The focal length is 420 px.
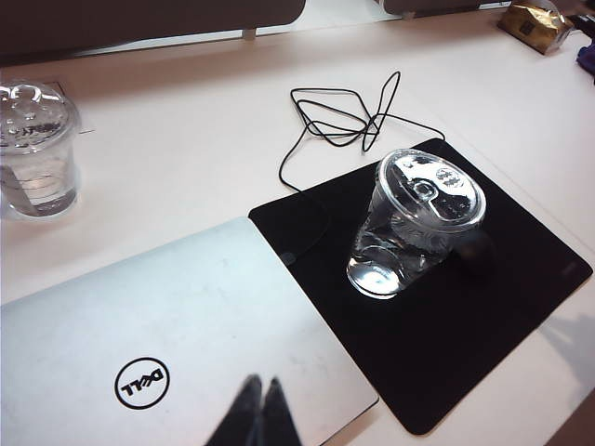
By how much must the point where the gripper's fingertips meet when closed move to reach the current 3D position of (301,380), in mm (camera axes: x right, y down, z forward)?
(6, 97, 269)

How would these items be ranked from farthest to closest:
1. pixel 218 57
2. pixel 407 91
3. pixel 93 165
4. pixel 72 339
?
pixel 407 91 → pixel 218 57 → pixel 93 165 → pixel 72 339

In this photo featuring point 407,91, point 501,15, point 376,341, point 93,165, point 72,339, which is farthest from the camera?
point 501,15

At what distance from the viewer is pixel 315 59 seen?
74.7 centimetres

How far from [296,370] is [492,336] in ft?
0.736

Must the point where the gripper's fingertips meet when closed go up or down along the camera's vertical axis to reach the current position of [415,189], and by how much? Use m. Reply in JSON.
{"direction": "up", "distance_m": 0.067}

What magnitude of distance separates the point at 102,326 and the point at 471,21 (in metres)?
1.043

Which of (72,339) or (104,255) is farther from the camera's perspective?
(104,255)

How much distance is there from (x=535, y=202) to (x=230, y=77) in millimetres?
496

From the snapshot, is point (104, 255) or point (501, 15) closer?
point (104, 255)

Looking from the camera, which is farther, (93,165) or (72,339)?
(93,165)

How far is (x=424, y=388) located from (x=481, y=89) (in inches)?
24.54

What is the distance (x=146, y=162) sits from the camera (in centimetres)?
50.7

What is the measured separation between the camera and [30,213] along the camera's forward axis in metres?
0.415

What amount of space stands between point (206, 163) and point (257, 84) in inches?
7.89

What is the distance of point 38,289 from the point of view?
382 millimetres

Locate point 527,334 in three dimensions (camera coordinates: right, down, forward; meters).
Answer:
(0.244, 0.121, 0.467)

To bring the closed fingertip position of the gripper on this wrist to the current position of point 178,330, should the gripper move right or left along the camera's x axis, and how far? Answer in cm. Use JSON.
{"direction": "left", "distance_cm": 10.1}

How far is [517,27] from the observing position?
100.1 cm

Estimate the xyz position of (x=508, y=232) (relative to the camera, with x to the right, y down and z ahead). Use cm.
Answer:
(26.9, 1.1, 56.4)

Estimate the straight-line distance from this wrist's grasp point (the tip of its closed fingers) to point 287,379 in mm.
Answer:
283

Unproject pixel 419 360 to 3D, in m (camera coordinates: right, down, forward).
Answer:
(0.112, 0.134, 0.416)

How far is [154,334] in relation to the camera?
1.181 feet

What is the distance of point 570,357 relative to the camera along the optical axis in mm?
462

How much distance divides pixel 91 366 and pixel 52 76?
1.385ft

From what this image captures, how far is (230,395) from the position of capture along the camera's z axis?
342 millimetres

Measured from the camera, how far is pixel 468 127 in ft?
2.342
